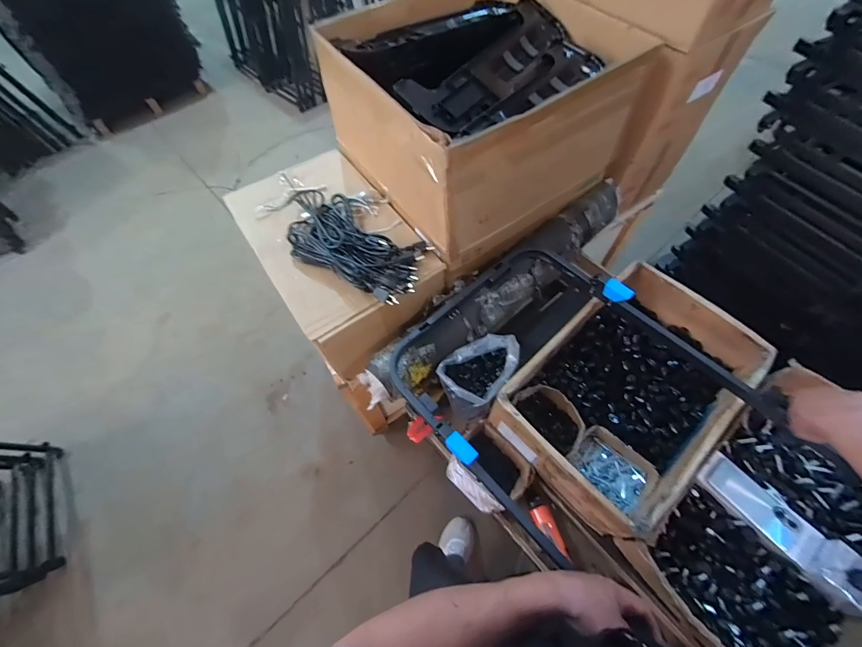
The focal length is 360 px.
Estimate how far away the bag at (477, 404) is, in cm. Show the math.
Opposite edges: (446, 395), (519, 344)
Real size ≈ 21.6 cm
Size in pixels = √((519 − 446)² + (395 − 344)²) = 89 px
Depth = focal length × real size ÷ size in pixels = 360 × 21.6 ÷ 89 = 87.4 cm
